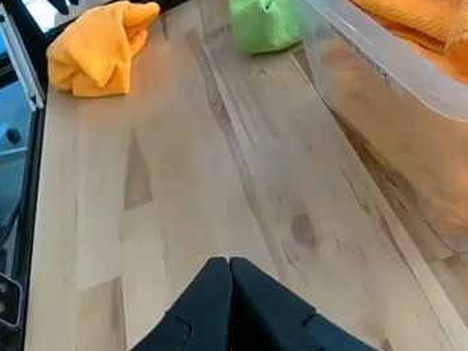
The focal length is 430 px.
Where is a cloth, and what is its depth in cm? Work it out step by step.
Pixel: (102, 40)
Edge pixels: (78, 95), (114, 3)
Size in pixels = √((114 − 78)² + (95 − 3)²) = 99 px
True size ≈ 12.5 cm
Distance from the camera = focal length × true size ÷ size in pixels = 430 × 12.5 ÷ 99 = 54.3 cm
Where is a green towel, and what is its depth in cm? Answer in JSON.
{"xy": [266, 27], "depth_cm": 46.5}
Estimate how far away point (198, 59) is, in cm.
53.2
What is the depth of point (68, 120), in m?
0.55
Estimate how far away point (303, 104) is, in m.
0.42
